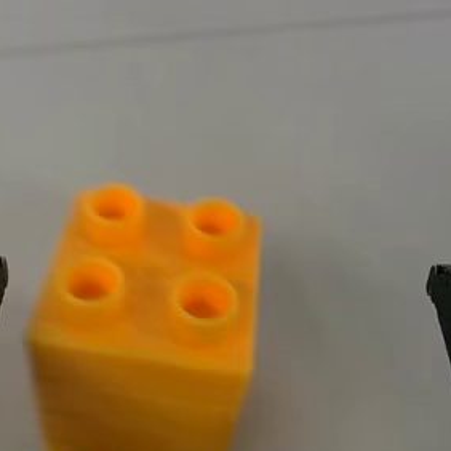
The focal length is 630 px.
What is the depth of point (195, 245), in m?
0.104
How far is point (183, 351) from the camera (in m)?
0.093
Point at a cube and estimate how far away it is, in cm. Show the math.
Location: (146, 330)
Edge pixels: (32, 318), (252, 349)
Span in pixels = sqrt((252 - 32)^2 + (349 - 318)^2) = 222 px
Actual span: about 3.4 cm
Depth = focal length * actual span / span in pixels = 630 * 3.4 / 222 = 9.6 cm
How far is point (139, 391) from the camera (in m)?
0.097
